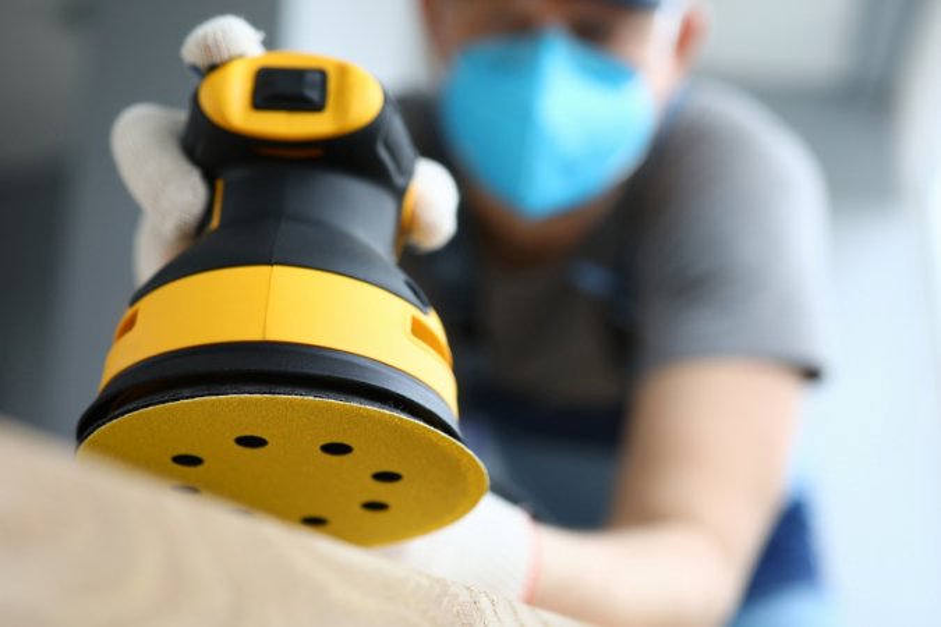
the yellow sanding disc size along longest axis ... 0.134 m
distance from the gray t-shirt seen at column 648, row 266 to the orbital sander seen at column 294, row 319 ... 0.543 m
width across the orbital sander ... 0.110 m
